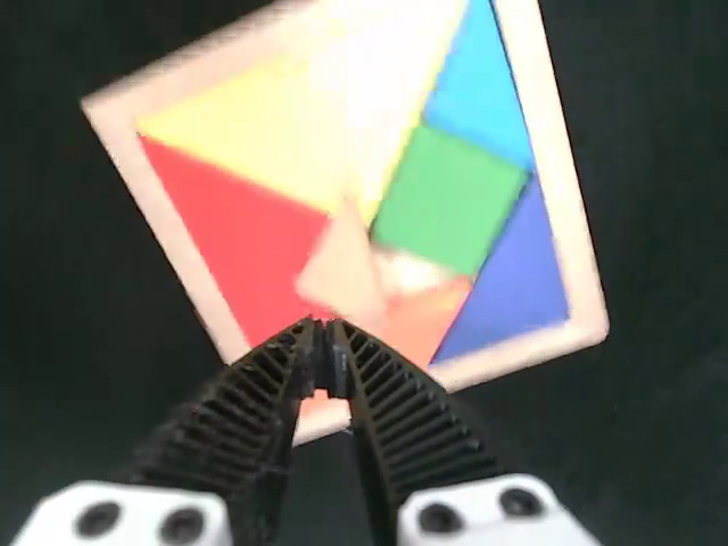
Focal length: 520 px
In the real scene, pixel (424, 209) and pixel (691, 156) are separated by 8.2 centimeters, point to point.
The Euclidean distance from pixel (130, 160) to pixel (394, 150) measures 7.4 centimeters.
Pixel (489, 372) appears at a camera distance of 18.0 centimeters.
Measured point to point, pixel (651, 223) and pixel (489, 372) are 7.0 centimeters apart.
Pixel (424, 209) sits 15.0 centimeters from the camera.
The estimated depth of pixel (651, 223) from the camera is 16.2 centimeters.
